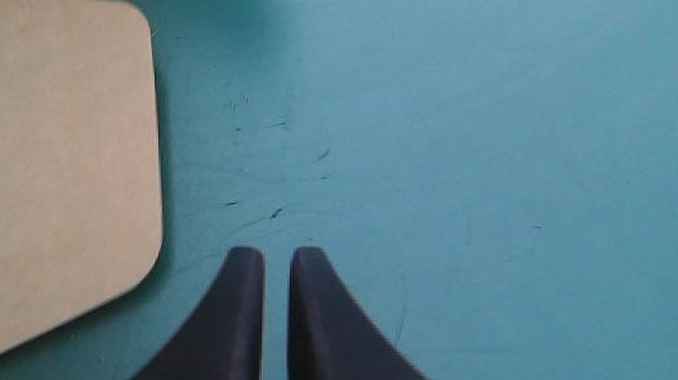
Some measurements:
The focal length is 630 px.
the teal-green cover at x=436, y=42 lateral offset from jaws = 7 centimetres to the right
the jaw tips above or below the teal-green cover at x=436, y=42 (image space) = below
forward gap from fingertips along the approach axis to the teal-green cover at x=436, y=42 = 17 centimetres
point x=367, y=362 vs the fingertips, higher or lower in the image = lower
